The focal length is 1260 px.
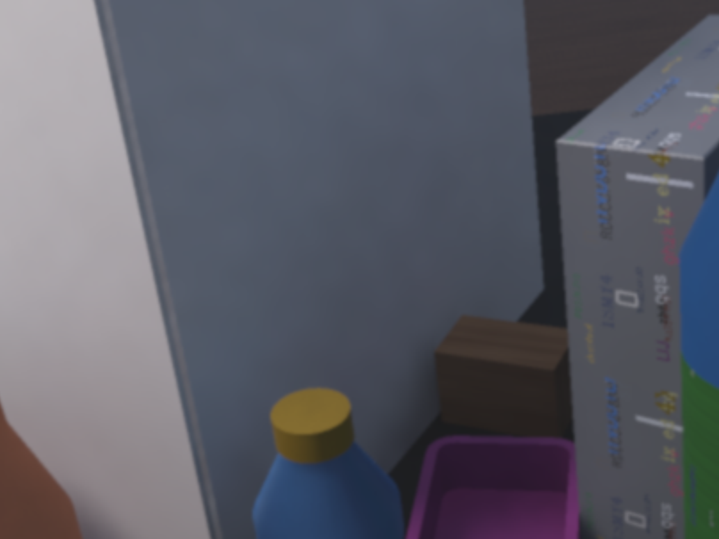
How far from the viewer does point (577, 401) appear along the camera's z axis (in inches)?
21.72

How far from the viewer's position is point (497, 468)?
63.8 cm

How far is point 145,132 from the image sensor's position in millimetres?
461

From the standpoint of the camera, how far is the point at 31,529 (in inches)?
16.50

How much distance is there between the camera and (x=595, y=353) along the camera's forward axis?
53.4cm

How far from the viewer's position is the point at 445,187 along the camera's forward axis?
683 millimetres

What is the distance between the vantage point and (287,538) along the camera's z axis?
470 mm

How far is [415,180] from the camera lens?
65.1 centimetres
